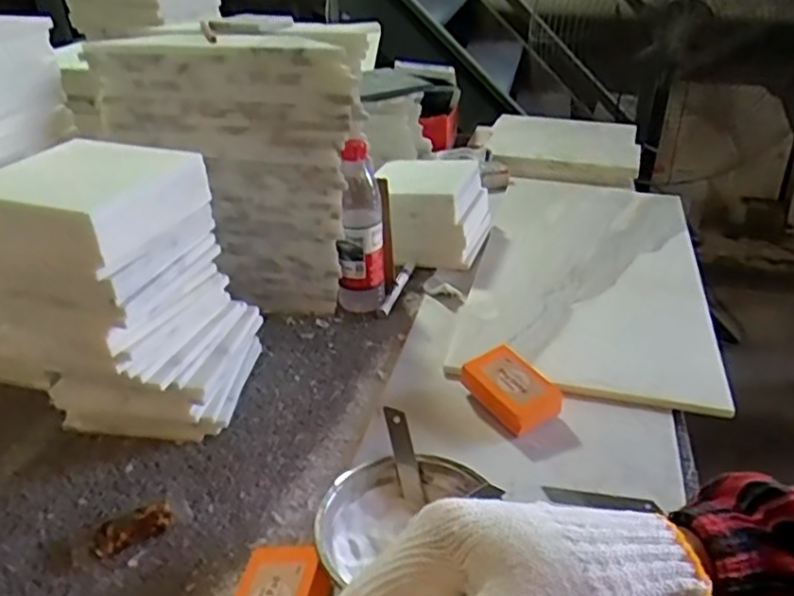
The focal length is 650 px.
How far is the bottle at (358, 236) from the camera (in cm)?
85.1
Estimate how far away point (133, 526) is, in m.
0.56
